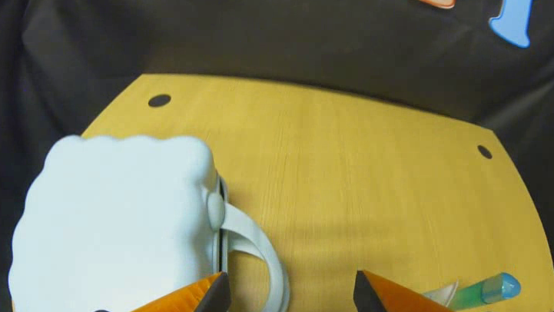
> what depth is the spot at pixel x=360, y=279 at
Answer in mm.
130 mm
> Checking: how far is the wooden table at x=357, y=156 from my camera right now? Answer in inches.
17.8 in
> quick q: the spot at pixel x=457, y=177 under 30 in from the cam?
yes
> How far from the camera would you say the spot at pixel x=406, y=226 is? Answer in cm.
34.6 cm
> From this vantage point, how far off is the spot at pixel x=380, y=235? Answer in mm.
334 mm
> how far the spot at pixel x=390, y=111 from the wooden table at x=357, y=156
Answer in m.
0.228 m
